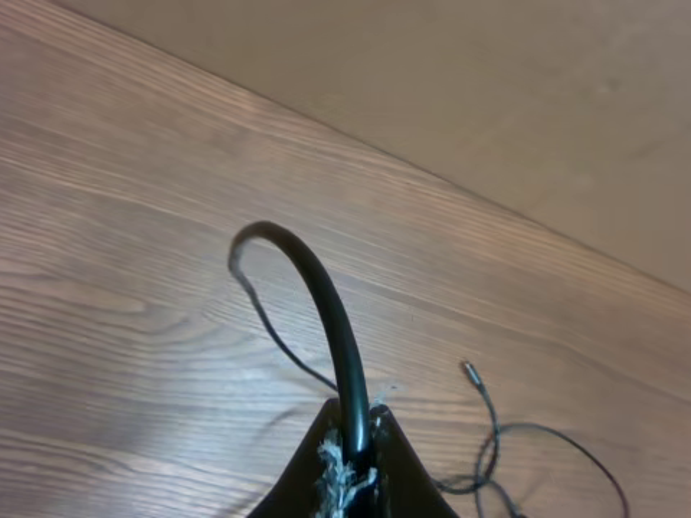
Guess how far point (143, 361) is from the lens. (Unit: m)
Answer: 0.415 m
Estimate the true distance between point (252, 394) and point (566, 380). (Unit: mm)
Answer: 400 mm
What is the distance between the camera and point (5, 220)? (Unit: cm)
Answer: 40.3 cm
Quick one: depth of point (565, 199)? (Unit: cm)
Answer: 57.3 cm
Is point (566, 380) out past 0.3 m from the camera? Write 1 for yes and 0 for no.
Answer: 1
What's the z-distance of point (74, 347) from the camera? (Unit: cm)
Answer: 39.9 cm
